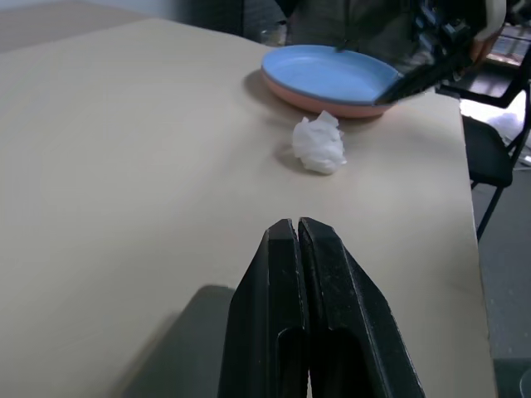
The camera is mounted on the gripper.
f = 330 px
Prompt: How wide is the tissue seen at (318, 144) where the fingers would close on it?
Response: About 1.8 inches

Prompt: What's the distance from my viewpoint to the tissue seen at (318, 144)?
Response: About 11.4 inches

